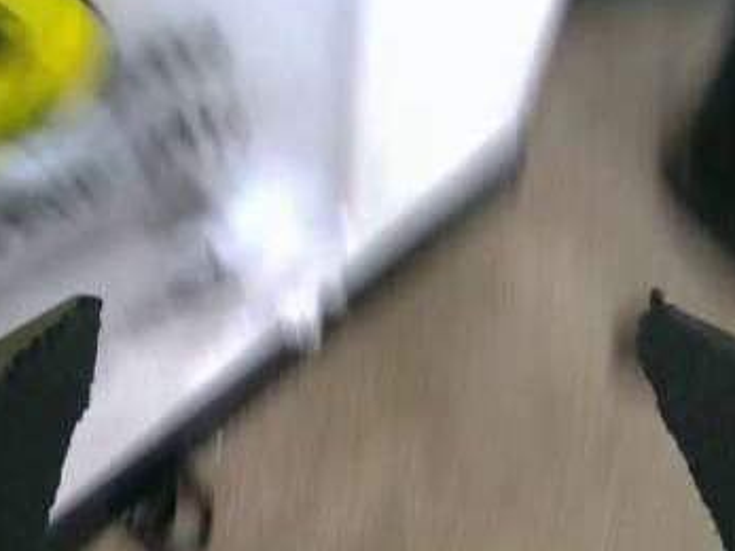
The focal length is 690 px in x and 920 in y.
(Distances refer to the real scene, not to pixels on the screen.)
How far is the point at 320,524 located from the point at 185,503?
0.110 meters

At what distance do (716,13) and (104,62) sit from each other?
942 millimetres

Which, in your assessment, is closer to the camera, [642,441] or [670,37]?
[642,441]

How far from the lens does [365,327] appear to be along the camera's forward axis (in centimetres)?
64.7

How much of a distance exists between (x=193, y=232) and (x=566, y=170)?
55.4cm

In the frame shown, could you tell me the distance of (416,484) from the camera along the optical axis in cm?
58.1

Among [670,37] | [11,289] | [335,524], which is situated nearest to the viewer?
[11,289]

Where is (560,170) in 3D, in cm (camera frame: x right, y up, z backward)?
(21.1, 8.6, -78.8)

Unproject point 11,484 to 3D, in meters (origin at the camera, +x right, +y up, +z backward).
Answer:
(-0.048, -0.021, -0.089)

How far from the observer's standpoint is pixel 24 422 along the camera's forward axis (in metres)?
0.093

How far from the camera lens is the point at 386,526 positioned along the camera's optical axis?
558 mm

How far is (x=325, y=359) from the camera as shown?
62.3 centimetres

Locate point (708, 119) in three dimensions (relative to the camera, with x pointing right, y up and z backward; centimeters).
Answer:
(33.9, 11.5, -72.4)

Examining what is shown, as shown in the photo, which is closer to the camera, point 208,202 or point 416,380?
point 208,202

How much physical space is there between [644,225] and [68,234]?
0.638m

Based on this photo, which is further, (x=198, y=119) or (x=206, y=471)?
(x=206, y=471)

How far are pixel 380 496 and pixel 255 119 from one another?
0.326m

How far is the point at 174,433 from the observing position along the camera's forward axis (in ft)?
1.711

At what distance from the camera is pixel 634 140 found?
828mm

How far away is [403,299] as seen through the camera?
26.33 inches

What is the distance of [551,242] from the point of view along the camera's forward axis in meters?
0.734

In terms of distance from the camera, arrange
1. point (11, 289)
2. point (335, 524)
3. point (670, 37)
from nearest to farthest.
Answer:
point (11, 289) → point (335, 524) → point (670, 37)

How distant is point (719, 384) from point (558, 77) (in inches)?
31.80
